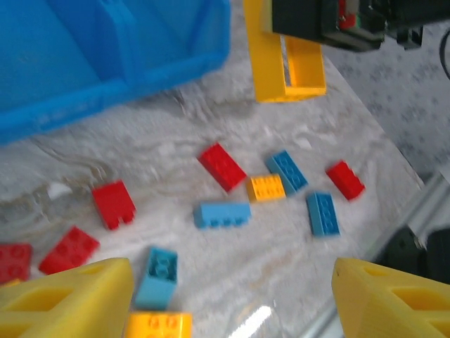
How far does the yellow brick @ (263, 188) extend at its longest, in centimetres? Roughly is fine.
5 centimetres
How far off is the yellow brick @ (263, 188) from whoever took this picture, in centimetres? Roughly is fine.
38 centimetres
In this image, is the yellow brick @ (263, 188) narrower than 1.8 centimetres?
nope
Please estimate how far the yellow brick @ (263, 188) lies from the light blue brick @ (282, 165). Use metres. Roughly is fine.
0.05 metres
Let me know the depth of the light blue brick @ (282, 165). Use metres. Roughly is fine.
0.40 metres
